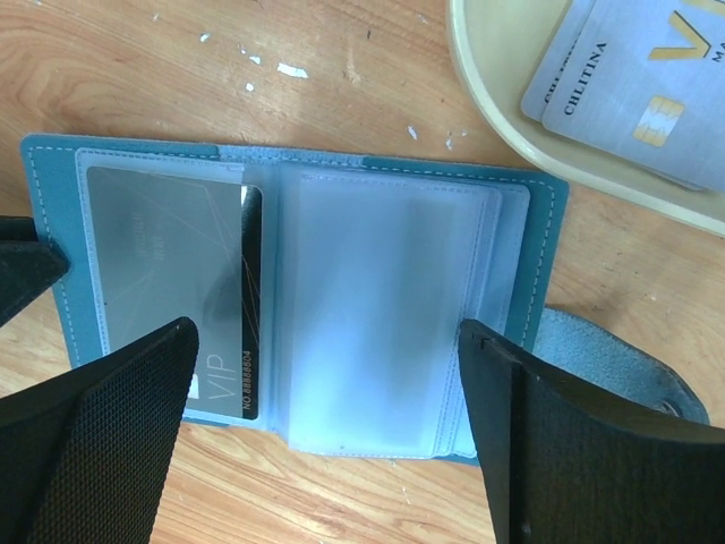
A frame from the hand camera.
Q: With y measured downward from the top of the image, whose center has the lower y number, the whitish-grey credit card seen at (689, 74) or the greyish credit card seen at (176, 226)?
A: the whitish-grey credit card
Q: If this photo were rotated 90 degrees counterclockwise, would the whitish-grey credit card seen at (689, 74) be above or below the greyish credit card seen at (176, 226)?
A: above
Q: Printed on a clear overhead transparency and flipped over, which side of the whitish-grey credit card seen at (689, 74) would the greyish credit card seen at (176, 226) show up on, left or right?
A: right
